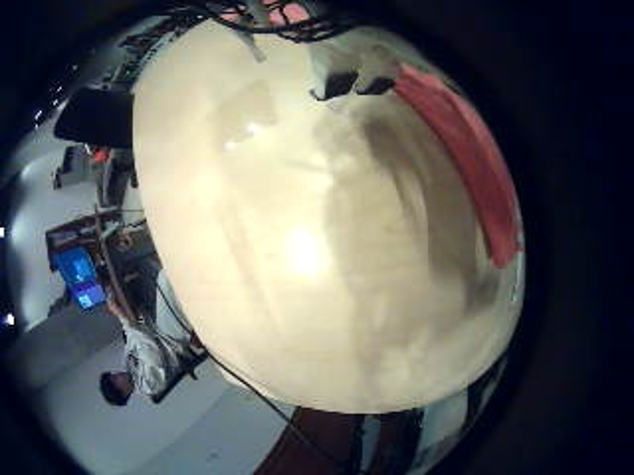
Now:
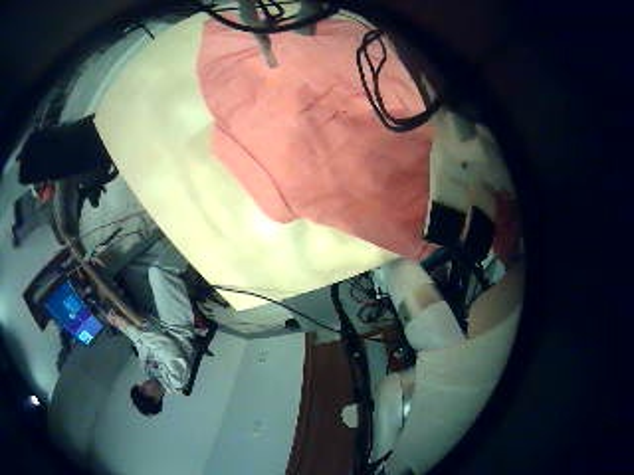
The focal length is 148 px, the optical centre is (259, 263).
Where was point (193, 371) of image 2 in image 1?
[169, 384]
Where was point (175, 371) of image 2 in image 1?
[150, 377]
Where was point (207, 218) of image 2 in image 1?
[208, 268]
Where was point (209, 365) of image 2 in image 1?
[192, 379]
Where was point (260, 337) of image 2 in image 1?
hidden
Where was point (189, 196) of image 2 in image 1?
[189, 221]
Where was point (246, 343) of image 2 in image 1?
hidden
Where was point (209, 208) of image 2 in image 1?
[213, 254]
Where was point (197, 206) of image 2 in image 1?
[197, 242]
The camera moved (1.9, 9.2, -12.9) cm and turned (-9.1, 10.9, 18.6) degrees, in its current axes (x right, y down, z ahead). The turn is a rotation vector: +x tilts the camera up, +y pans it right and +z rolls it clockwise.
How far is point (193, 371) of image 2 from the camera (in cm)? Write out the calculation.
Match in image 1: (169, 384)
Lens distortion: too large to triangulate
Depth by eye ≈ 89.8 cm
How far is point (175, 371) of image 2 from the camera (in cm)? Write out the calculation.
Match in image 1: (150, 377)
Lens distortion: too large to triangulate
Depth by eye ≈ 75.4 cm
